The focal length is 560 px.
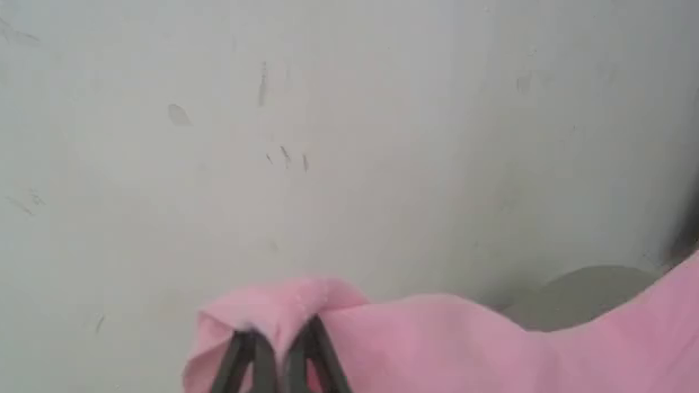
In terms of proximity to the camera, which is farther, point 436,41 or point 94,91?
point 436,41

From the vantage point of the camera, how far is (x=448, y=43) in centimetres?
42.1

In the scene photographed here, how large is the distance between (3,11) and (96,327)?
0.675 feet

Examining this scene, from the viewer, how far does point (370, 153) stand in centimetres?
42.6

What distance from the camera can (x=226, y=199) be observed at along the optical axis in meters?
0.370

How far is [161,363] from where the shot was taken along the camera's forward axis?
0.405 meters

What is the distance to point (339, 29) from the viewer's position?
1.181ft

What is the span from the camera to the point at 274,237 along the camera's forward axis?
1.347ft

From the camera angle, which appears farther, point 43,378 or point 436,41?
point 436,41

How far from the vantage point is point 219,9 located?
309 millimetres

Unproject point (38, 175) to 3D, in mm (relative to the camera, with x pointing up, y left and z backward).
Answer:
(12, 171, -292)

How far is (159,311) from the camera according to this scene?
38.1 centimetres

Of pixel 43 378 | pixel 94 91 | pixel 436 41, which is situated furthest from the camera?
pixel 436 41

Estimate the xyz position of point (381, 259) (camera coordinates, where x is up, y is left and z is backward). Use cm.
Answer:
(-5.7, -2.8, -50.0)

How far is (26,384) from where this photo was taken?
0.345 metres

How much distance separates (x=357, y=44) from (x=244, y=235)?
0.152m

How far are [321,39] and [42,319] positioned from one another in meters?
0.251

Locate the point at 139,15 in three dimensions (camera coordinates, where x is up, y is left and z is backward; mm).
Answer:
(94, 109, -286)

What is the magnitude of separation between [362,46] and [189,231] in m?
0.168

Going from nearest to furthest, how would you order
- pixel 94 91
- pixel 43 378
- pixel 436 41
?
pixel 94 91
pixel 43 378
pixel 436 41

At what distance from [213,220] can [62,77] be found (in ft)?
0.436

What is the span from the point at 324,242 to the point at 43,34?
9.88 inches
